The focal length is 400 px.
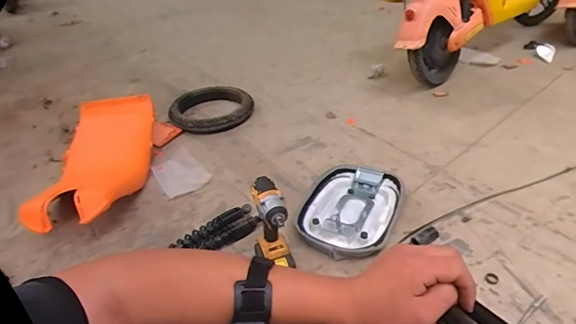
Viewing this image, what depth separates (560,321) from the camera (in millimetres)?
874

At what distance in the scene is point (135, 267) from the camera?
0.37m

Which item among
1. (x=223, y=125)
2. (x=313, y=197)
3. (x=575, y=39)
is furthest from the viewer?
(x=575, y=39)

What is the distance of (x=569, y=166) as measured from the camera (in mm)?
1322

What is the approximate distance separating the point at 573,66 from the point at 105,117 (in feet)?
7.07

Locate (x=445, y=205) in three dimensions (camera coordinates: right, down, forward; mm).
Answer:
(475, 132, 1200)

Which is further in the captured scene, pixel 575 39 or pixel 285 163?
pixel 575 39

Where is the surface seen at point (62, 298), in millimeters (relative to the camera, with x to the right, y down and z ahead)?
(-183, 111, 323)

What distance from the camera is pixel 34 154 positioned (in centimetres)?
147.4

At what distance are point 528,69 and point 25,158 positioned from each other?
7.459ft

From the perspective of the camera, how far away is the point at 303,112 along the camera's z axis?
1728 millimetres

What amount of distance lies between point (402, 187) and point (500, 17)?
1.32 meters

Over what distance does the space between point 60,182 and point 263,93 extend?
93.6 centimetres

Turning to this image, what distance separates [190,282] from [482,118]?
1.54m

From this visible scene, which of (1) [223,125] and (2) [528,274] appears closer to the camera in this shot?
(2) [528,274]

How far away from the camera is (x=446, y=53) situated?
1801mm

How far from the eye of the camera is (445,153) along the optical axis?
4.665 feet

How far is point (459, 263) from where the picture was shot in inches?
14.81

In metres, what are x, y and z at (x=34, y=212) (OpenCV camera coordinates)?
(-0.664, 0.132, 1.045)

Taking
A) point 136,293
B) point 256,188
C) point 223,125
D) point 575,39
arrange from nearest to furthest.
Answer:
1. point 136,293
2. point 256,188
3. point 223,125
4. point 575,39

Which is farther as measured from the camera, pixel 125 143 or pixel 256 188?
pixel 125 143

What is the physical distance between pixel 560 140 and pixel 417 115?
511mm

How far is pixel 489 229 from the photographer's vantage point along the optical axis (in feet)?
3.64
